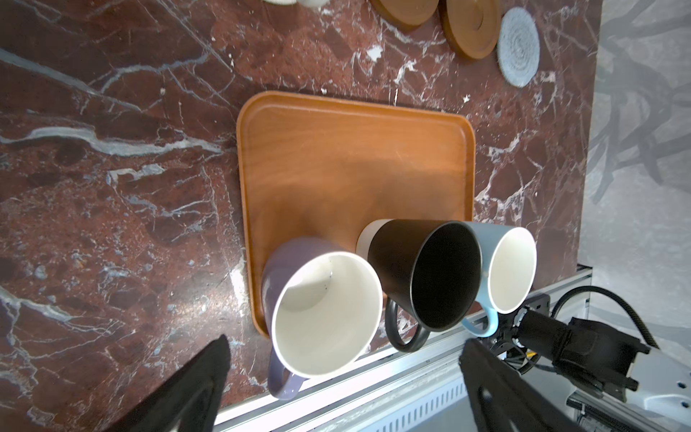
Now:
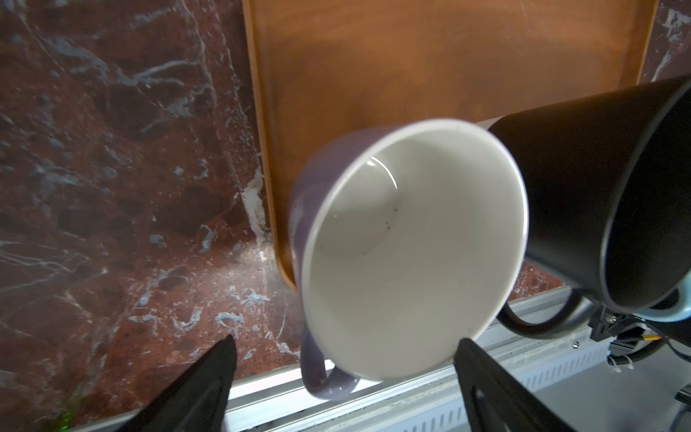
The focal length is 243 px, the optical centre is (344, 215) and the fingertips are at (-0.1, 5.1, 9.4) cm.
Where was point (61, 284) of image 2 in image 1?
[103, 343]
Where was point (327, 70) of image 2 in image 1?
[285, 199]
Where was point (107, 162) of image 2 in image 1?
[148, 261]
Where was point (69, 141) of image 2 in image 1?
[127, 250]
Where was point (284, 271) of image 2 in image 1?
[257, 322]
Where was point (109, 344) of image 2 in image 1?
[127, 386]
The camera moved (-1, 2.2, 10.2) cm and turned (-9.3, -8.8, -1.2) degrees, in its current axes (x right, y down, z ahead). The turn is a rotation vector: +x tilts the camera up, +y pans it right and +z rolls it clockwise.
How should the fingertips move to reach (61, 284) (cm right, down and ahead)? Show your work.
Match in image 1: (103, 343)
Lens distortion: small
With the camera's turn undone = (103, 343) rotated by (9.3, 8.8, 1.2) degrees = (177, 281)
Disparity in x = 177 − 61 = 116 px
Pixels from centre = 177 − 344 = -167 px
Depth = (focal length × move right − pixels from centre × move ahead) / disparity = (243 × (-1) − (-167) × 10.2) / 116 = (-243 − (-1703.4)) / 116 = 1460.4 / 116 = 12.6 cm
Right of the camera ≈ -14.7 cm
Down from the camera ≈ 3.4 cm
Offset = (right, down, depth) − fingertips = (-14.7, 3.4, 12.6) − (-0.1, 5.1, 9.4) = (-14.6, -1.7, 3.2) cm
Between the fingers? no
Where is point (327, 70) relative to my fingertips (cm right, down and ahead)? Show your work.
Match in image 1: (285, 199)
Lens distortion: small, but non-square pixels can throw off triangulation
Depth ≈ 13.8 cm
Right of the camera ≈ -1.0 cm
Down from the camera ≈ -7.7 cm
Offset = (right, down, depth) − fingertips = (-1.0, -7.7, 13.8) − (-0.1, 5.1, 9.4) = (-0.9, -12.8, 4.4) cm
Between the fingers? no
